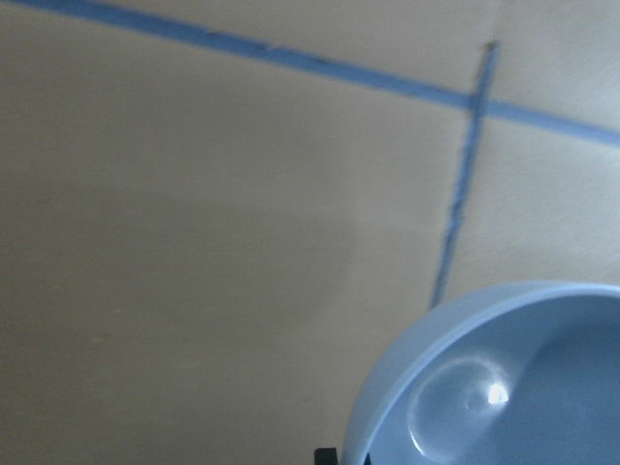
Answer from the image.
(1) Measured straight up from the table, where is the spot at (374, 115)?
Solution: 0 millimeters.
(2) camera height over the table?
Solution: 248 millimeters.
